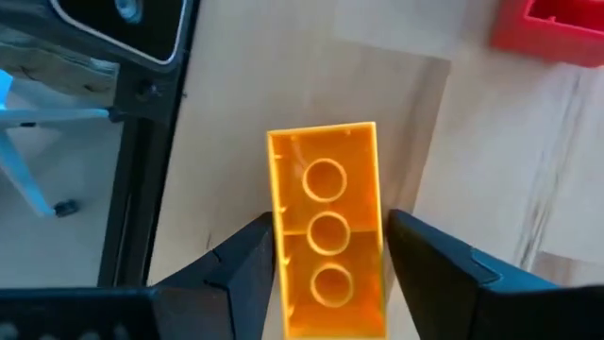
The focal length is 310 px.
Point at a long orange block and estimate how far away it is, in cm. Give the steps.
Position in the image: (324, 156)
Opposite edges: (276, 236), (380, 229)
Span in the image = sqrt((380 - 276)**2 + (236 - 229)**2) = 104 px
Real span ~ 3.2 cm
Distance from the camera = focal length * real span / span in the image = 310 * 3.2 / 104 = 9.5 cm
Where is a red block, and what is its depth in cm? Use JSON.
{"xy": [545, 28], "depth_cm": 8.4}
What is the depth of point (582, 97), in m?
0.097
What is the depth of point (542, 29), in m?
0.085
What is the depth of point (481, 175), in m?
0.103
